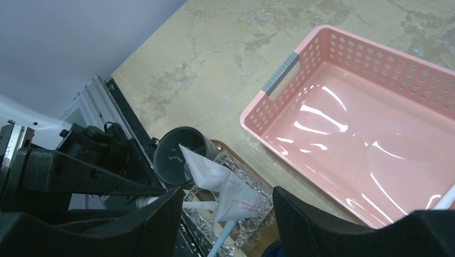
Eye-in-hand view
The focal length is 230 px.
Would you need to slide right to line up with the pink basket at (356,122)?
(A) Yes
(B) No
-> (A) Yes
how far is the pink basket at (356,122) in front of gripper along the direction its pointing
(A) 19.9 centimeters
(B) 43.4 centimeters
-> (A) 19.9 centimeters
